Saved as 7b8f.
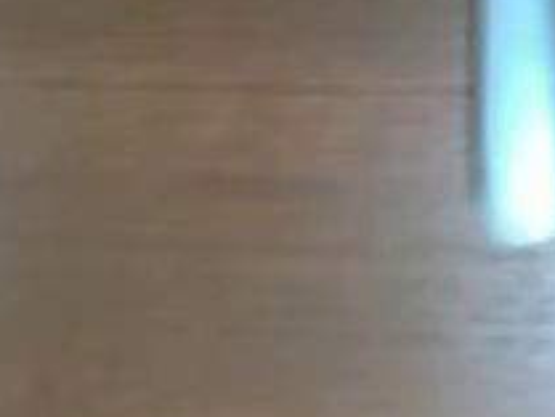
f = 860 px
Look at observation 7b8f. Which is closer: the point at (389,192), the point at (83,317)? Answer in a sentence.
The point at (389,192) is nearer the lens.

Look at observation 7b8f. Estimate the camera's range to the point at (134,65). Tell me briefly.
About 8.0 inches from the camera.

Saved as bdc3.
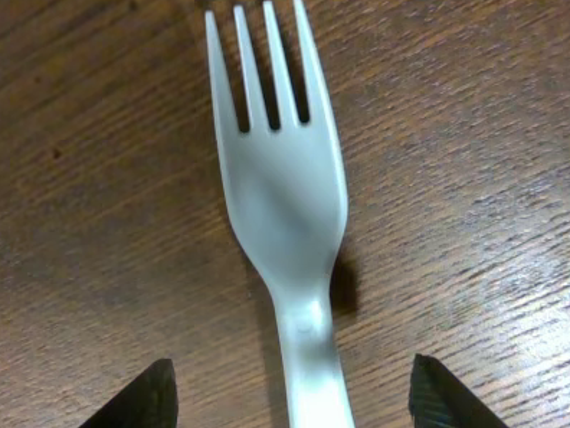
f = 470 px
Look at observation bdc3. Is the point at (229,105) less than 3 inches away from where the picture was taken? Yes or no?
no

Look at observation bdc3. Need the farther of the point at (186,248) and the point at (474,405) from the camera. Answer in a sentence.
The point at (186,248), it's more distant.

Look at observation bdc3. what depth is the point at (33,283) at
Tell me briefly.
Depth: 4.4 inches.

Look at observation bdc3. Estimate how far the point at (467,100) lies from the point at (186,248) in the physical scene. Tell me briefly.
Straight line: 2.8 inches.

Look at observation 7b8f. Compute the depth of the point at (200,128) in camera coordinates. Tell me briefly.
Estimated at 8.3 inches.

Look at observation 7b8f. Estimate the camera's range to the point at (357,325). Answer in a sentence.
That's 9.5 inches.

